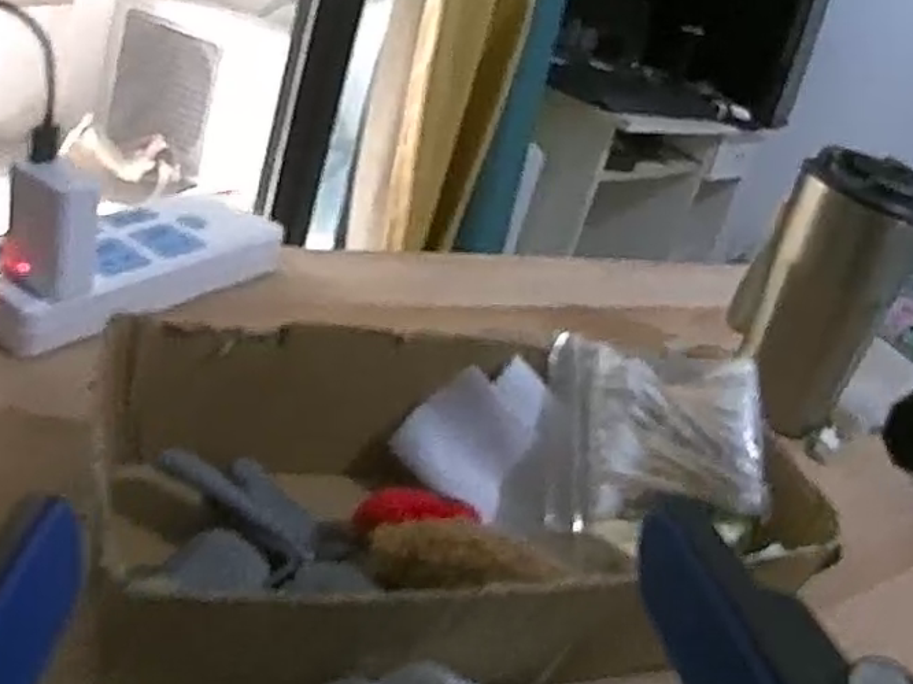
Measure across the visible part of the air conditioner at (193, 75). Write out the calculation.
True span ≈ 49.5 cm
Endpoints: (175, 166), (208, 4)
Span in the image = √((208 − 175)² + (166 − 4)²) = 165 px
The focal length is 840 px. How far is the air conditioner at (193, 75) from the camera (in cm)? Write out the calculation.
Depth = focal length × true span / span in the image = 840 × 49.5 / 165 = 252.0 cm
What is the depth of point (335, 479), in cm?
34.2
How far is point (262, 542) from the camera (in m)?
0.266
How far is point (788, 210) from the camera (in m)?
0.445
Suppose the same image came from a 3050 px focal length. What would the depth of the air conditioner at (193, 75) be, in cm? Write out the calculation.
Depth = focal length × true span / span in the image = 3050 × 49.5 / 165 = 915.0 cm
